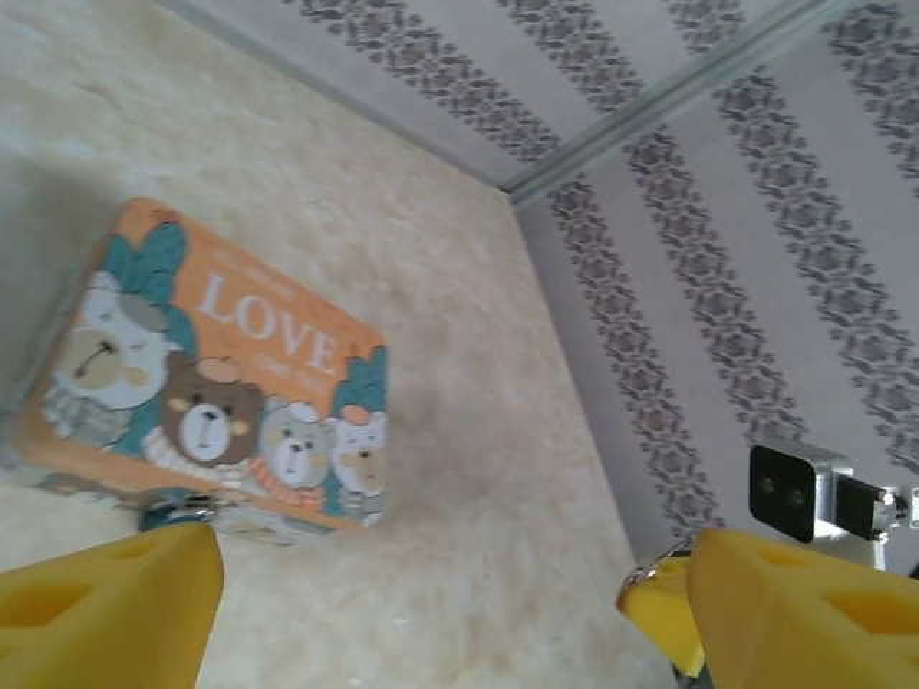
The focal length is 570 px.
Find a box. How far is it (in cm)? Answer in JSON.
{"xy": [196, 372], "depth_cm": 25.9}
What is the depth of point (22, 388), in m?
0.243
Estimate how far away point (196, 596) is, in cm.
8.6
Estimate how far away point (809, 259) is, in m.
0.692
